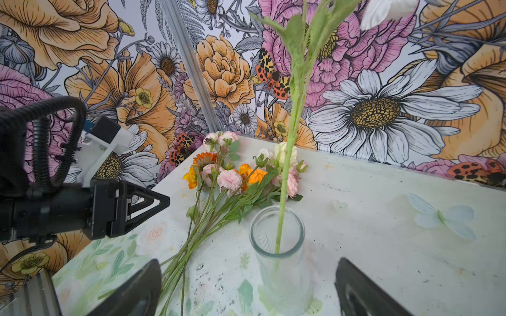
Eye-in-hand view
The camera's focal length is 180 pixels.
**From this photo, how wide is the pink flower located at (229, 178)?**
2.6 inches

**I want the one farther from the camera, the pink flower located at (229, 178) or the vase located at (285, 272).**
the pink flower

